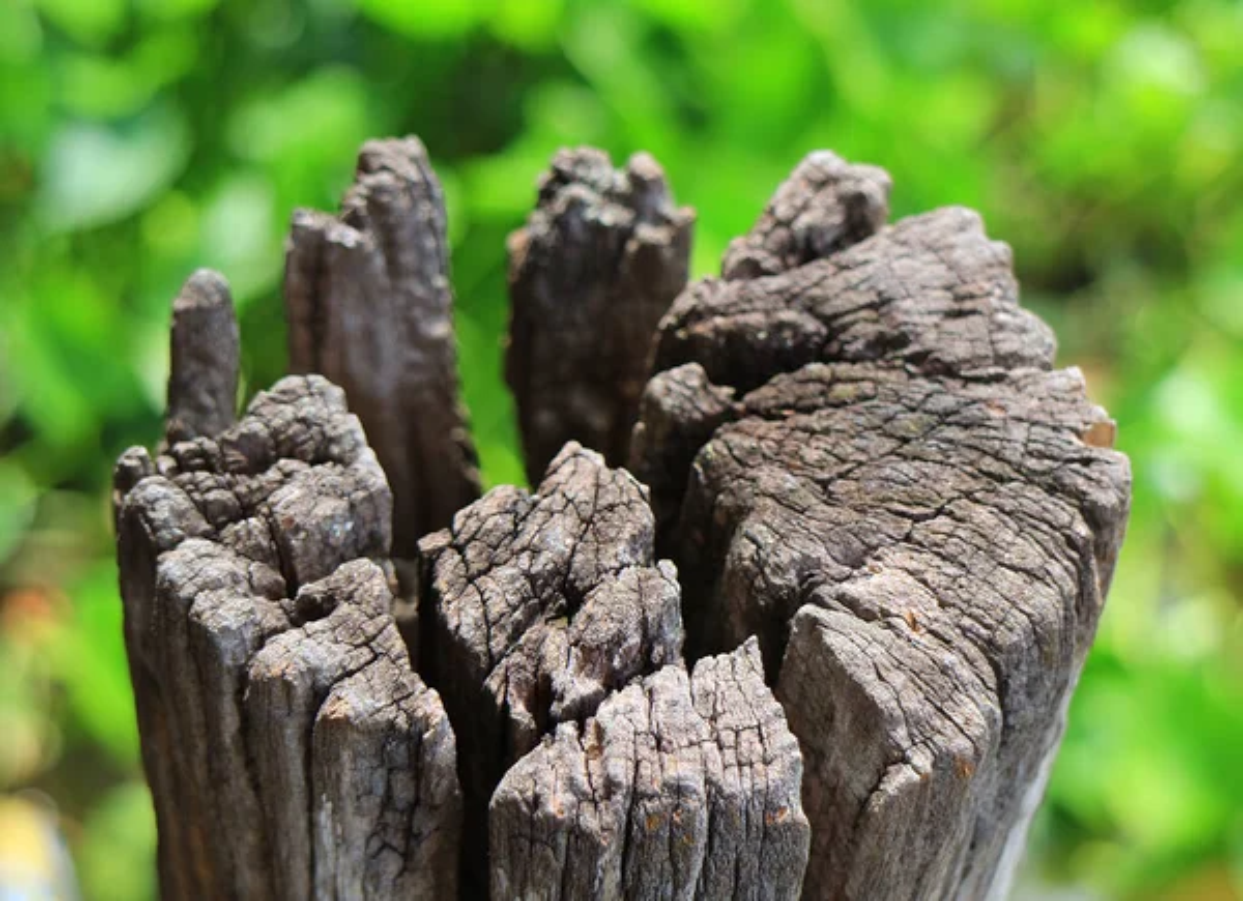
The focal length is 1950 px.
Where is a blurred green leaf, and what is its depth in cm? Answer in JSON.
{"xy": [110, 168], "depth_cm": 57.8}
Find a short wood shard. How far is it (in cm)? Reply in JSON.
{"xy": [388, 328], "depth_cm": 30.9}
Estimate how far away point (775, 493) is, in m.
0.280
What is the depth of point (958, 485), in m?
0.279
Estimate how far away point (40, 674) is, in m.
0.603
